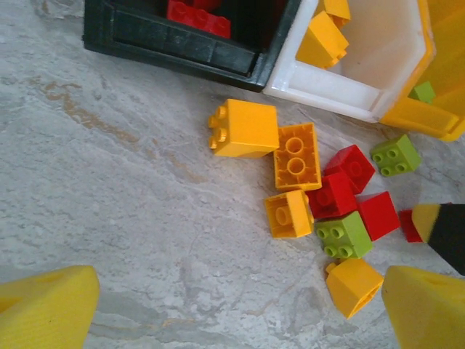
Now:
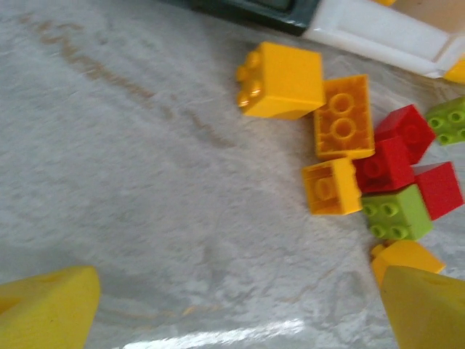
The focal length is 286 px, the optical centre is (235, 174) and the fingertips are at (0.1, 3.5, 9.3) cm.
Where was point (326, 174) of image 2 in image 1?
[283, 203]
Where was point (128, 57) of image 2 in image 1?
[118, 109]
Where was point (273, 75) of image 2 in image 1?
[236, 125]
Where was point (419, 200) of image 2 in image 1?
[361, 224]
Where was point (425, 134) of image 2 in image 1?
[366, 169]
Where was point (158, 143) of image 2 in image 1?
[142, 180]
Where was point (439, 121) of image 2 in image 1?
[381, 157]
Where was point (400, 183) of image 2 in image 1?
[345, 210]
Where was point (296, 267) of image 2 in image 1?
[260, 284]
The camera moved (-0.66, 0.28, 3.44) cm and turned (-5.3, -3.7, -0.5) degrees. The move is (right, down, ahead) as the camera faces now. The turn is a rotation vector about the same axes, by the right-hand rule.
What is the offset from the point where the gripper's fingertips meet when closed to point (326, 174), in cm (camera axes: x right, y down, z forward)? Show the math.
Match in image 1: (283, 203)
Lens distortion: small
Corrected for the turn = (283, 203) rotated by (5.3, 3.7, 0.5) degrees = (302, 177)
Shift in x = 302 - 326 = -24 px
Pixels from centre = 302 - 235 = 67 px
Depth = (focal length × move right - pixels from centre × move ahead) / shift = (286 × (-0.66) - 67 × 3.44) / (-24) = (-188.76 - 230.48) / (-24) = -419.24 / (-24) = 17.5 cm
Right of the camera = (x - centre x) × depth / focal length = (326 - 235) × 17.5 / 286 = 5.6 cm
Down from the camera = (y - centre y) × depth / focal length = (174 - 174) × 17.5 / 286 = 0.0 cm
Offset = (right, down, depth) - fingertips = (5.6, 0.0, 17.5) - (0.1, 3.5, 9.3) = (5.5, -3.5, 8.2) cm
Between the fingers? no
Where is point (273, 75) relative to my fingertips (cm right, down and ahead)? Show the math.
Match in image 1: (236, 125)
Lens distortion: small
Corrected for the turn = (236, 125) rotated by (5.3, 3.7, 0.5) degrees = (255, 97)
Shift in y = 97 - 75 = 22 px
Pixels from centre = 97 - 174 = -77 px
Depth = (focal length × move down - pixels from centre × move ahead) / shift = (286 × 0.28 - (-77) × 3.44) / 22 = (80.08 - (-264.88)) / 22 = 344.96 / 22 = 15.7 cm
Right of the camera = (x - centre x) × depth / focal length = (273 - 235) × 15.7 / 286 = 2.1 cm
Down from the camera = (y - centre y) × depth / focal length = (75 - 174) × 15.7 / 286 = -5.4 cm
Offset = (right, down, depth) - fingertips = (2.1, -5.4, 15.7) - (0.1, 3.5, 9.3) = (2.0, -8.9, 6.4) cm
Between the fingers? no
